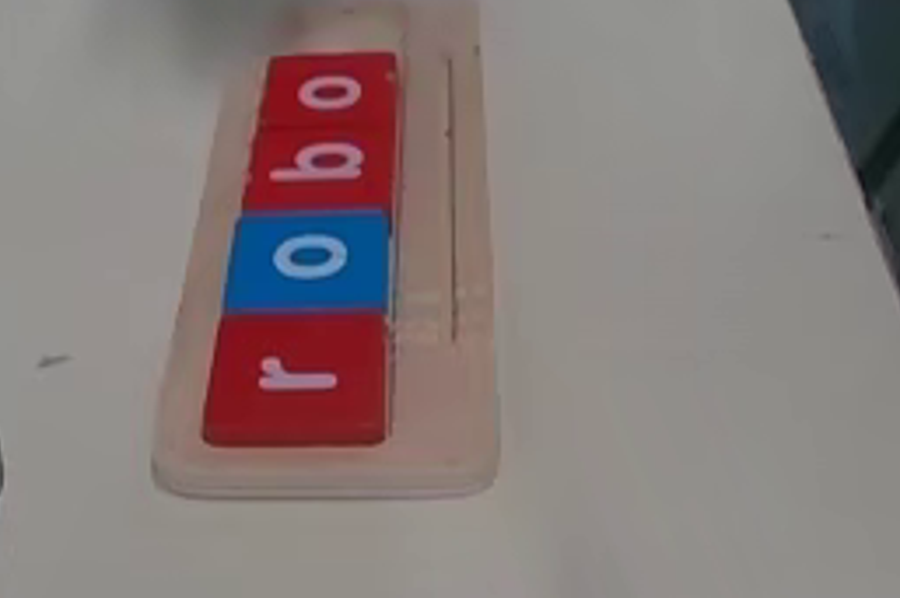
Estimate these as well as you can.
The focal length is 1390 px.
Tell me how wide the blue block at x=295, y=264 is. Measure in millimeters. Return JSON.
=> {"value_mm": 30}
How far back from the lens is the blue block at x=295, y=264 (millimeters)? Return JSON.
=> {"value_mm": 261}
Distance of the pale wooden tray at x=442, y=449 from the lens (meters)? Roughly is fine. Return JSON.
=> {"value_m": 0.23}
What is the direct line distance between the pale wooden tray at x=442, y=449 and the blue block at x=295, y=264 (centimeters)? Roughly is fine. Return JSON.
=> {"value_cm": 5}
